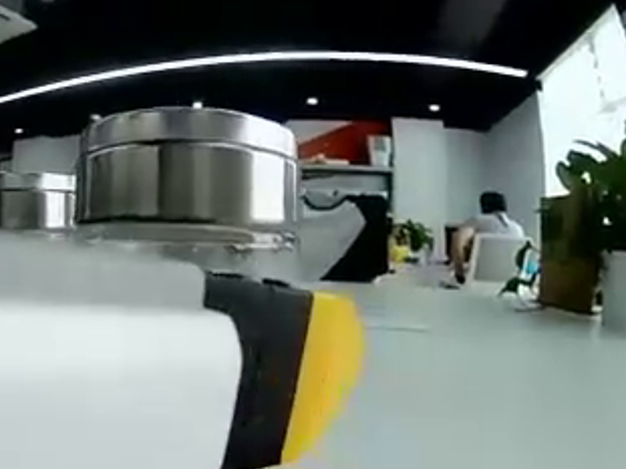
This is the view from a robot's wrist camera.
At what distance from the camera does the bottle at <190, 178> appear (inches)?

I'd say 3.2 inches.

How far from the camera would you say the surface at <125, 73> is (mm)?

3892 millimetres, roughly.

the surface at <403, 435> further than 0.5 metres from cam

no

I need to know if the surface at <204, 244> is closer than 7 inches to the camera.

yes

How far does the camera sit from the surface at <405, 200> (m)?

Somewhere near 5.075 metres.

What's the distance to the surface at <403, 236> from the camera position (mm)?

The surface at <403, 236> sits about 3261 millimetres away.

